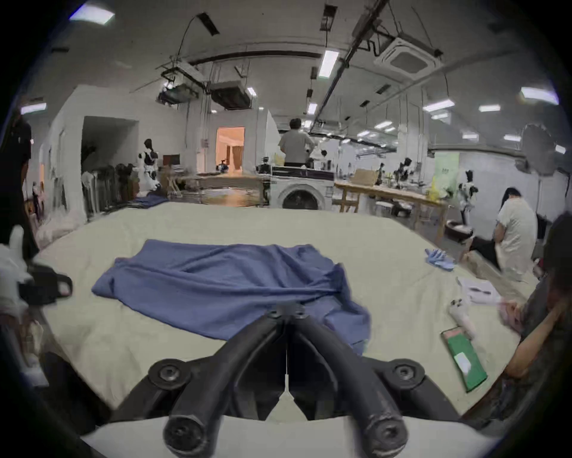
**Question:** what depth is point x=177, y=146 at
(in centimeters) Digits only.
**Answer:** 474.4

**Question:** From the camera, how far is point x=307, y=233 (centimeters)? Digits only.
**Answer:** 72.0

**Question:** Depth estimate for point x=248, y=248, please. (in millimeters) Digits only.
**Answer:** 483

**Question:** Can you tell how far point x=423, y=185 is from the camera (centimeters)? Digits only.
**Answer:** 324.7

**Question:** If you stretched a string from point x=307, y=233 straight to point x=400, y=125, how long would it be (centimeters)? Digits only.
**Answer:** 719.1

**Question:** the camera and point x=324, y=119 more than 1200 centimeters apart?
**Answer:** Nope.

